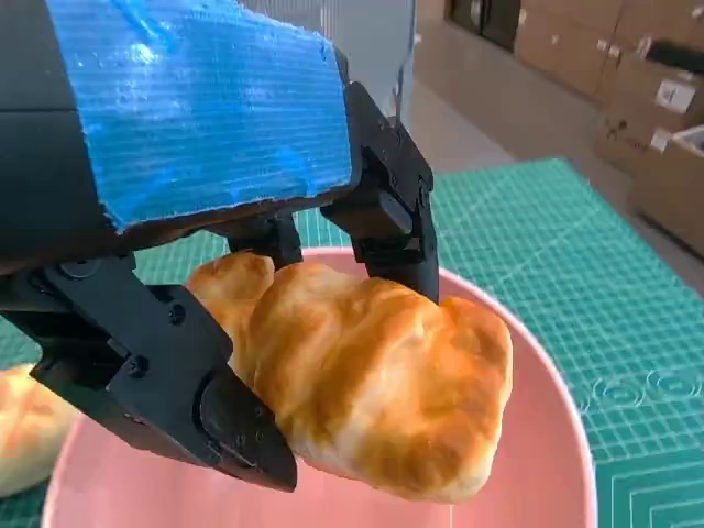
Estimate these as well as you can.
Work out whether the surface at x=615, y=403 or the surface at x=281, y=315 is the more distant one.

the surface at x=615, y=403

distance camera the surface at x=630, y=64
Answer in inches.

about 59.3 inches

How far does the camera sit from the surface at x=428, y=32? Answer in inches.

about 115.1 inches

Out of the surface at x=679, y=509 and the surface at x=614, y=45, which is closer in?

the surface at x=679, y=509

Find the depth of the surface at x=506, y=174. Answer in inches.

about 17.9 inches

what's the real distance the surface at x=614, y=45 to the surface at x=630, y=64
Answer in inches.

about 12.5 inches

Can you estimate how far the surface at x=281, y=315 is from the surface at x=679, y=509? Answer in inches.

about 9.4 inches

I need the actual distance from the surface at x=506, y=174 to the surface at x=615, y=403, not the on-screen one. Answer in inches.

about 10.4 inches

